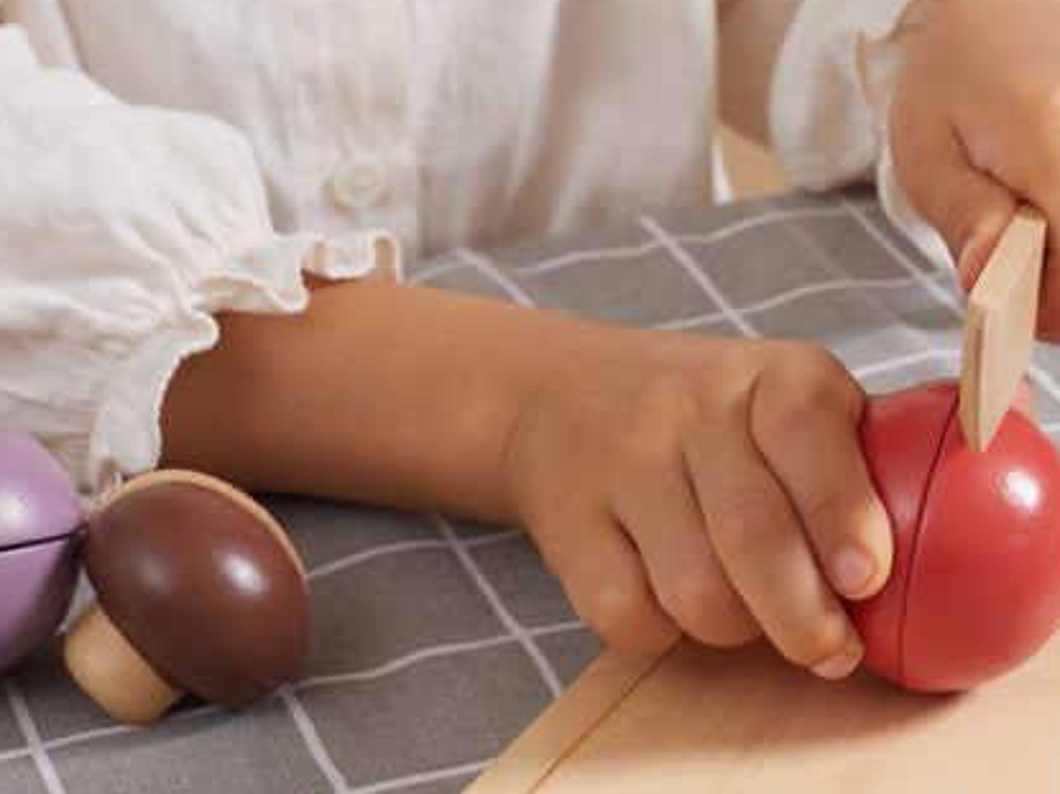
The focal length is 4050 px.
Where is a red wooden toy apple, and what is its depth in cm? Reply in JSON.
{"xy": [966, 542], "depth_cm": 73.8}
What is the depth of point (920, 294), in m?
0.912
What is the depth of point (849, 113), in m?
0.949
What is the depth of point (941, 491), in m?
0.744
